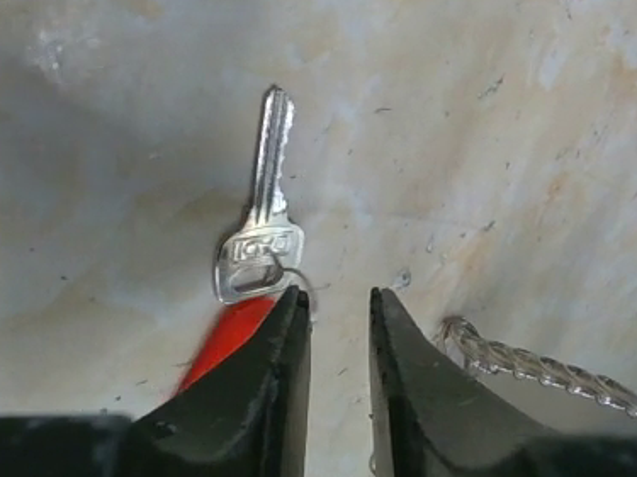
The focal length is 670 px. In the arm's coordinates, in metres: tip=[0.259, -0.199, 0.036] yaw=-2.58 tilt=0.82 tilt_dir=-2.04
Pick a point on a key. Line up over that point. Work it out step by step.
Key: at (253, 260)
Going straight down, the gripper lands at: (272, 261)
Offset right in the image ≈ -0.005 m
Offset up in the image ≈ 0.003 m
Image right, in the arm's axes = (cos(yaw), sin(yaw)) = (cos(-2.58), sin(-2.58)) = (-0.846, -0.533)
Image up, in the arm's axes = (-sin(yaw), cos(yaw)) = (0.533, -0.846)
Move = offset right × image right + offset up × image up = -0.005 × (-0.846, -0.533) + 0.003 × (0.533, -0.846) = (0.006, 0.000) m
New position = tip + move = (0.259, -0.199) + (0.006, 0.000) = (0.265, -0.199) m
Length of the move = √(0.006² + 0.000²) = 0.006 m
Lined up before moving (within 0.02 m)? 0.006 < 0.02, so yes
